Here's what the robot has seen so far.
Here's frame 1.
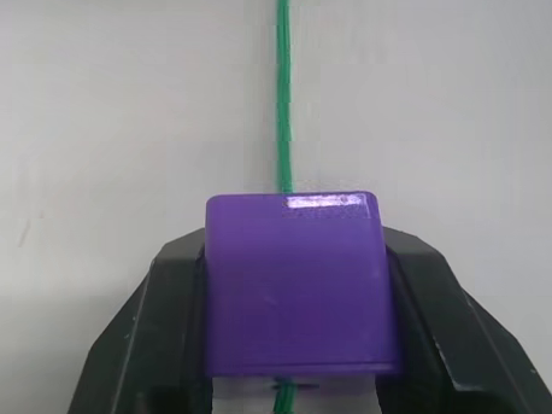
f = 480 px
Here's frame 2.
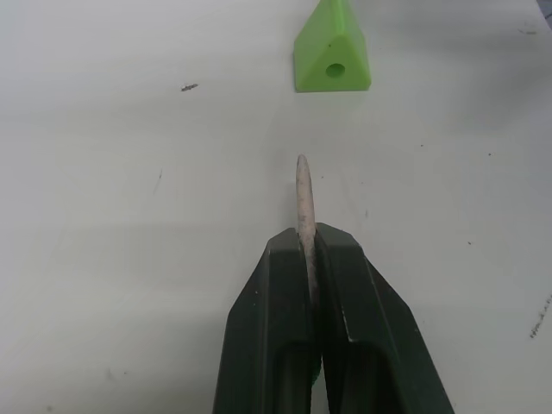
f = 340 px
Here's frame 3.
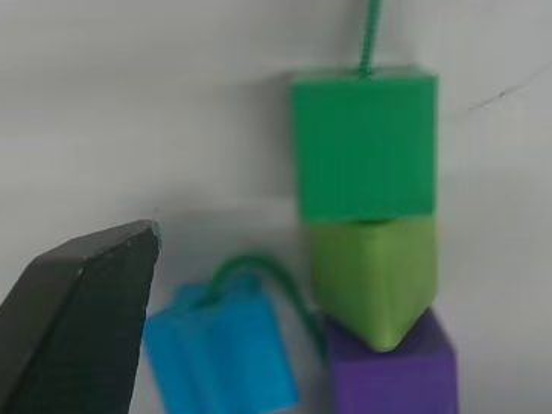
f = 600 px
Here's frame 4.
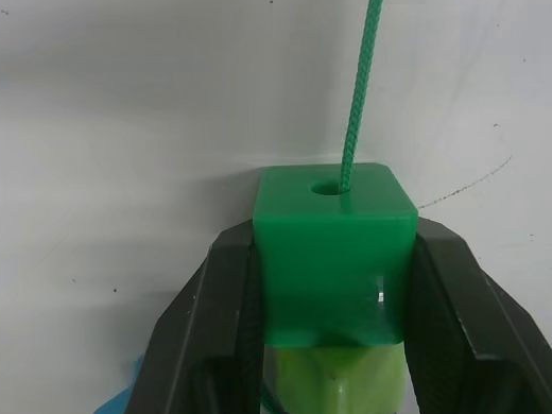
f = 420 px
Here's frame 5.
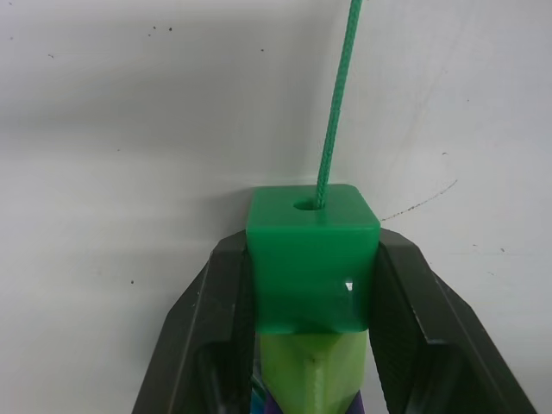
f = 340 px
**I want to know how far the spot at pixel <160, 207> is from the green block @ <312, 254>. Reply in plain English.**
Somewhere around 55 mm.

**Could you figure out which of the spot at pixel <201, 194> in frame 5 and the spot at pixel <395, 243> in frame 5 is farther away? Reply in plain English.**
The spot at pixel <201, 194> in frame 5 is farther.

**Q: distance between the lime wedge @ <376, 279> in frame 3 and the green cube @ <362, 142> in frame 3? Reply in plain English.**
I get 29 mm.

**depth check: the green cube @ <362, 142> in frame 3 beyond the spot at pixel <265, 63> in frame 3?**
no

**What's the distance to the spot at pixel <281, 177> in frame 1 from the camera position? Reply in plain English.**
111 mm, roughly.

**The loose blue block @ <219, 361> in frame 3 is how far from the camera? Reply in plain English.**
The camera is 136 mm from the loose blue block @ <219, 361> in frame 3.

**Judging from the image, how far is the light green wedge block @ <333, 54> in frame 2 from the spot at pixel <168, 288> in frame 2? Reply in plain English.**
About 102 mm apart.

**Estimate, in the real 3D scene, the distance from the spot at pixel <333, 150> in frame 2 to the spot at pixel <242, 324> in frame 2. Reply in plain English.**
Around 80 mm.

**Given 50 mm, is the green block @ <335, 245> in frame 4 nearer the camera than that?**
no

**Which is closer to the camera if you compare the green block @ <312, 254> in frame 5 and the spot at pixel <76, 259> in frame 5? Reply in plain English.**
Closer: the green block @ <312, 254> in frame 5

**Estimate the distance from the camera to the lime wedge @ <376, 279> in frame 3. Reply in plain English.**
Around 123 mm.

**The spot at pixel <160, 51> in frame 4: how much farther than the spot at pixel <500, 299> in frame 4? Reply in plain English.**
Something like 29 mm.

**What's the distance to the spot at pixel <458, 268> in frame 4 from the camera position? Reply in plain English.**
Approximately 67 mm.

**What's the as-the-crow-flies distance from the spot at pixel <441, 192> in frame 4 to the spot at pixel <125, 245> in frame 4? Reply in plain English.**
Estimated: 83 mm.

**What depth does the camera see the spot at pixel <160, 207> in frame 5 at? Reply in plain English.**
Estimated at 105 mm.

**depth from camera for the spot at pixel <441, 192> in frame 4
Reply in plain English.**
Somewhere near 102 mm.

